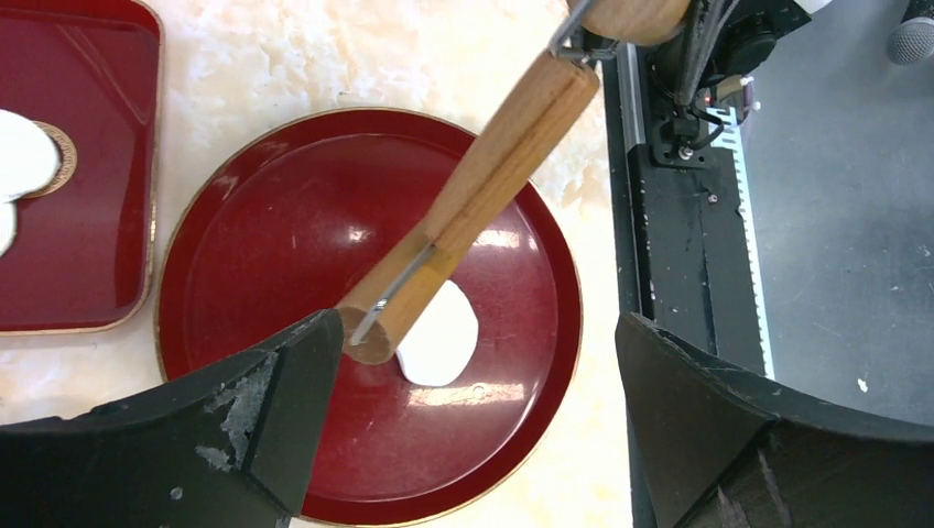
Which is farther from the robot gripper's fingertips: the red plate at pixel (316, 198), or the rolling pin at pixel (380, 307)?
Options: the red plate | the rolling pin
-> the red plate
The dough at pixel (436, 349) vs. the wooden roller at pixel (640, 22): which is farther from the gripper fingertips?
Options: the wooden roller | the dough
-> the dough
